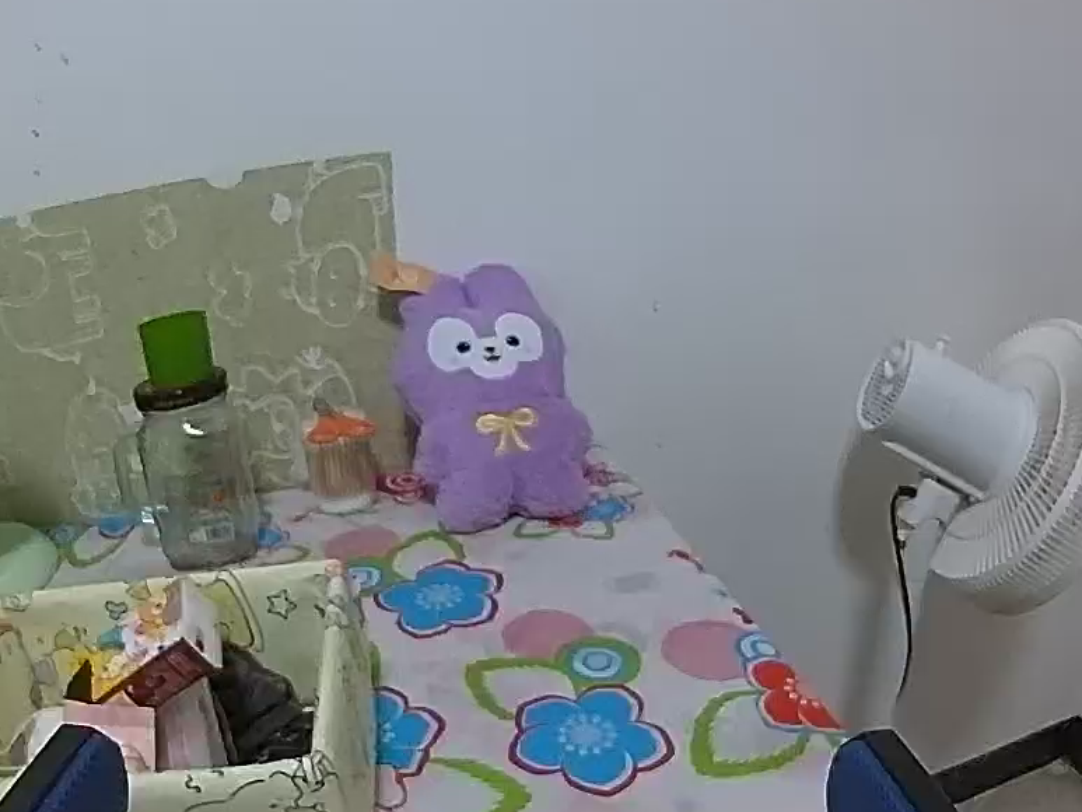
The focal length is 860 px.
Which way should the wrist shift in the image, right or left, to go from hovering above the purple plush rabbit to hovering above the green lid? Left.
If you walked around to the far side and faced the camera, would the purple plush rabbit be on your left or right relative to the green lid? Left.
